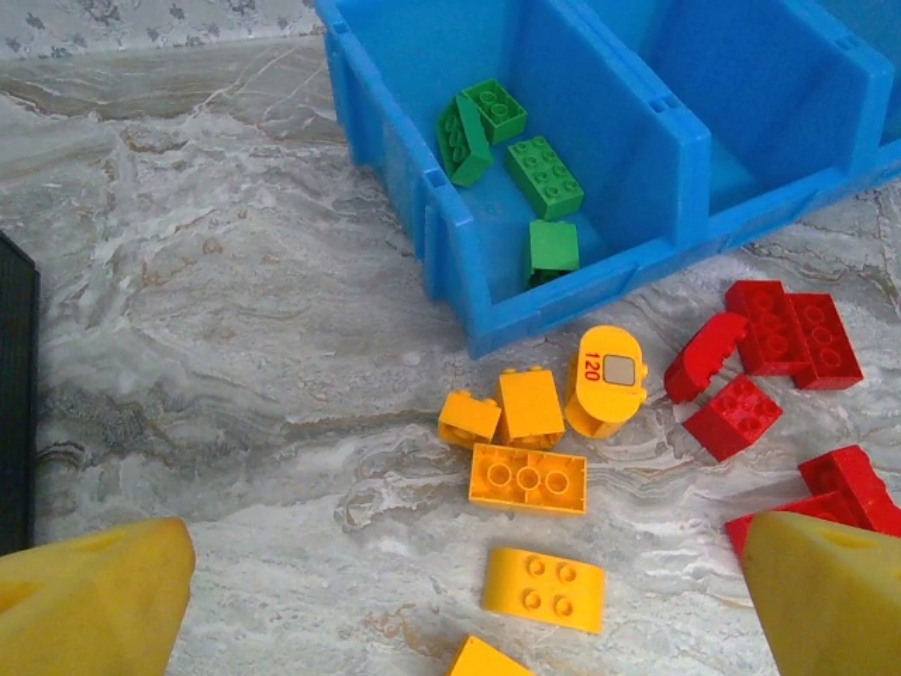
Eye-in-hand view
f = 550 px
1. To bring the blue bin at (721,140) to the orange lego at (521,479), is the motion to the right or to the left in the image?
left
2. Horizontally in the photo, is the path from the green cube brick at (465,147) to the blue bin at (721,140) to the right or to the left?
right
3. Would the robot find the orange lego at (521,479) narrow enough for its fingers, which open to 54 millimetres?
Yes.
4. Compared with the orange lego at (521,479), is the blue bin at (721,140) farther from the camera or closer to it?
farther
